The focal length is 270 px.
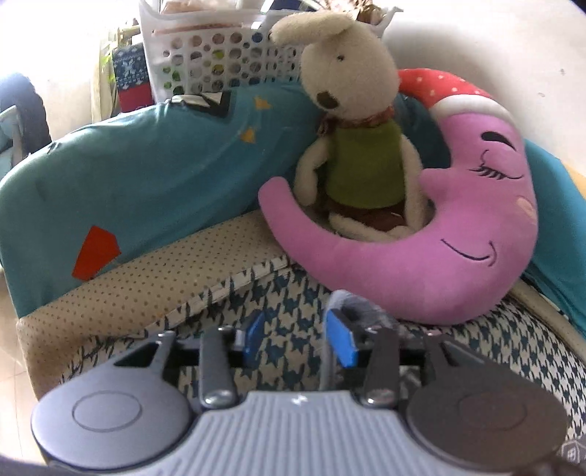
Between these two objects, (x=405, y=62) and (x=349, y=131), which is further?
(x=405, y=62)

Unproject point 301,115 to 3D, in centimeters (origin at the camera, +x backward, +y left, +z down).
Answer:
(-28.5, -0.3, -15.6)

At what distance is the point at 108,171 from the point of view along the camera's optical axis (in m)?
0.193

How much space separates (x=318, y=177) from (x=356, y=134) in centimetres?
7.5

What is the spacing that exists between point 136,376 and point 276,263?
192 millimetres

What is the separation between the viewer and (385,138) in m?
0.264

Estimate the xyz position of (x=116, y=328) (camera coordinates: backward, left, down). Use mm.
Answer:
(-183, 150, 63)

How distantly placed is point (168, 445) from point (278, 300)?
0.204 meters

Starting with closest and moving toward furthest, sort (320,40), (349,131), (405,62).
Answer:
(320,40) < (349,131) < (405,62)

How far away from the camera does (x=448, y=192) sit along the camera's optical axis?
0.230 m

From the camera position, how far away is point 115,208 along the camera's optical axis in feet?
0.694

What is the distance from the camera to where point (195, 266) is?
230 mm

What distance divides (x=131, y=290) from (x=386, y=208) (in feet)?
0.900

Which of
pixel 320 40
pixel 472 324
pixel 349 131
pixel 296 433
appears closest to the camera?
pixel 296 433

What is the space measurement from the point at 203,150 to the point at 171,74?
130 millimetres

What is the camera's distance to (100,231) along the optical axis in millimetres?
210

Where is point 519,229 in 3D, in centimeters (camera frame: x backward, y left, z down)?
(-19.1, -20.4, -2.1)

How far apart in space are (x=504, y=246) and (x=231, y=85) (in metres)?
0.354

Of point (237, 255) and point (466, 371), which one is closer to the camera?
point (466, 371)

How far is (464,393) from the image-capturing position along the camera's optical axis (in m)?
0.061

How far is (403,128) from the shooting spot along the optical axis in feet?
1.199

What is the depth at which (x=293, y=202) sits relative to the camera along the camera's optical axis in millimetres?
272

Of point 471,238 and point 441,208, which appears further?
point 441,208
